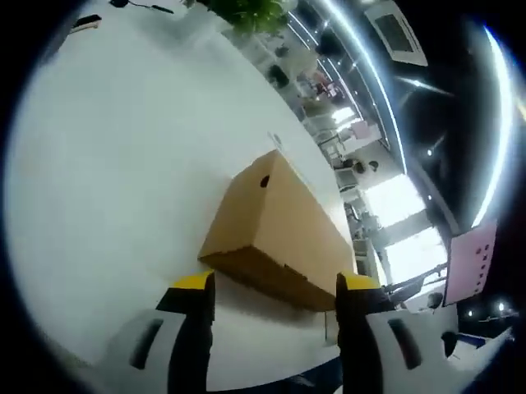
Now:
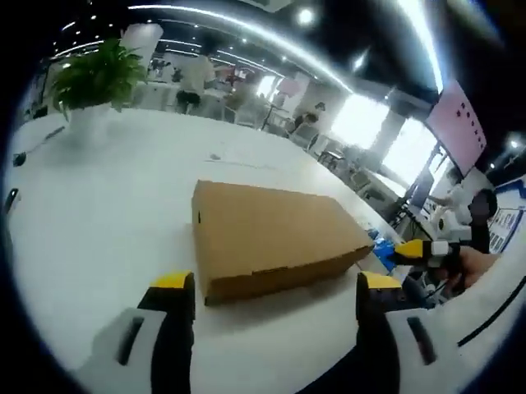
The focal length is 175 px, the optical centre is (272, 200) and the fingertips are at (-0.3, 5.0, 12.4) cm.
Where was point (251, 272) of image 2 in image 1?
[284, 264]
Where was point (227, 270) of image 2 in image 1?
[268, 248]
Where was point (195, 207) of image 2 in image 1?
[259, 169]
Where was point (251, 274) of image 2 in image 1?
[283, 266]
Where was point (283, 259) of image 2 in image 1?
[306, 269]
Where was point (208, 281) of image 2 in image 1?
[243, 245]
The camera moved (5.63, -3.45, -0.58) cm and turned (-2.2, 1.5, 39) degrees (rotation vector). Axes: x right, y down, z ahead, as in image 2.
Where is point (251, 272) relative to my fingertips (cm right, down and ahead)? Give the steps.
In image 1: (284, 264)
Lens distortion: small
With the camera's turn undone = (284, 264) rotated by (2.2, -1.5, -39) degrees = (314, 237)
Shift in x = 314 - 251 = 63 px
Pixels from centre = 314 - 272 = 42 px
Depth = (focal length * move right - pixels from centre * move ahead) / shift = (175 * 5.63 - 42 * (-0.58)) / 63 = (985.25 - (-24.36)) / 63 = 1009.61 / 63 = 16.0 cm
Right of the camera ≈ -2.0 cm
Down from the camera ≈ 7.1 cm
From the fingertips = (right, down, depth) - fingertips = (-2.0, 7.1, 16.0) - (-0.3, 5.0, 12.4) = (-1.7, 2.1, 3.6) cm
If I closed now, would that point be between the fingertips? no
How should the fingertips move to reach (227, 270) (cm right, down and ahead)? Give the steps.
In image 1: (268, 248)
Lens distortion: small
With the camera's turn undone = (268, 248) rotated by (2.2, -1.5, -39) degrees = (292, 235)
Shift in x = 292 - 227 = 65 px
Pixels from centre = 292 - 272 = 20 px
Depth = (focal length * move right - pixels from centre * move ahead) / shift = (175 * 5.63 - 20 * (-0.58)) / 65 = (985.25 - (-11.6)) / 65 = 996.85 / 65 = 15.3 cm
Right of the camera ≈ -4.3 cm
Down from the camera ≈ 6.7 cm
From the fingertips = (right, down, depth) - fingertips = (-4.3, 6.7, 15.3) - (-0.3, 5.0, 12.4) = (-4.0, 1.7, 2.9) cm
If I closed now, would that point be between the fingertips? no
